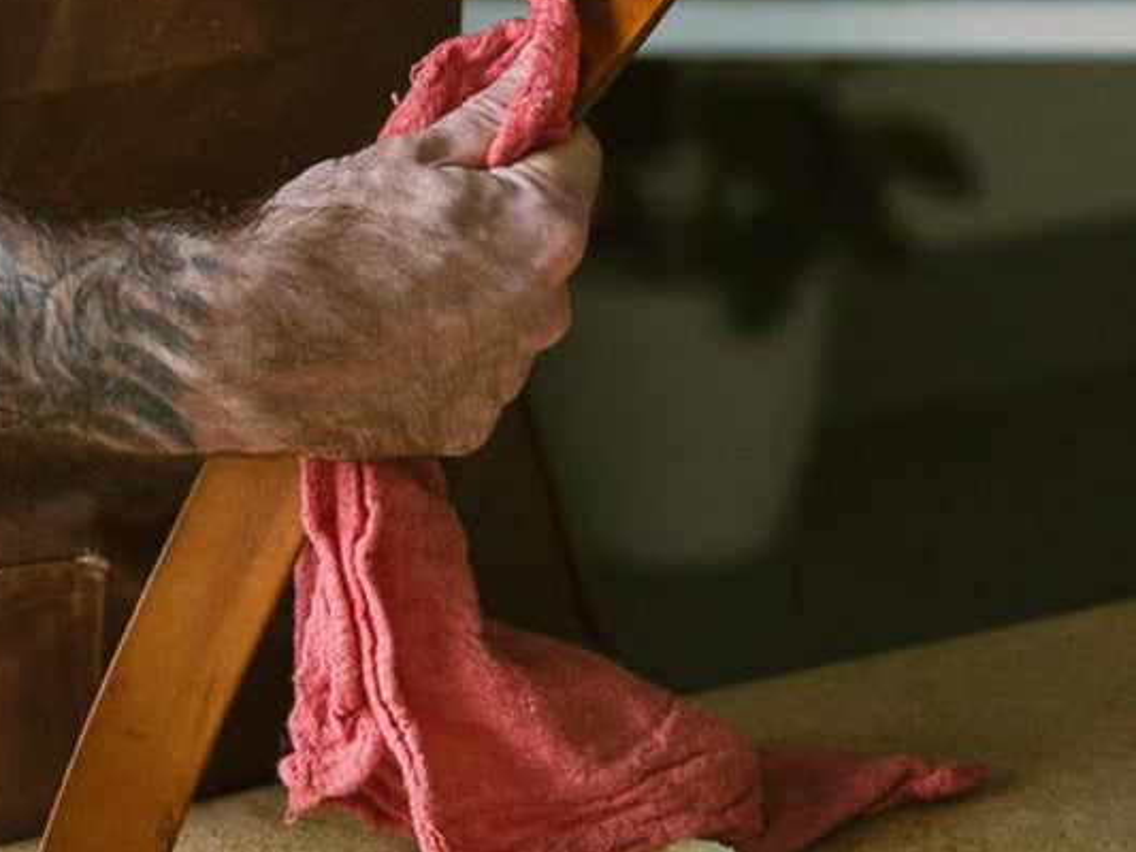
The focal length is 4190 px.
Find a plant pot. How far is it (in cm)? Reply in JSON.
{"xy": [680, 418], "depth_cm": 228.4}
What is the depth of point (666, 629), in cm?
230.6
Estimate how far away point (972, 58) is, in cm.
221.6
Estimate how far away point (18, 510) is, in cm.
143.3
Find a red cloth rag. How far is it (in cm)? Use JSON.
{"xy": [506, 691], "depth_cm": 135.2}
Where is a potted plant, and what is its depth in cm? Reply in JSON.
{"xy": [687, 133], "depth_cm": 222.5}
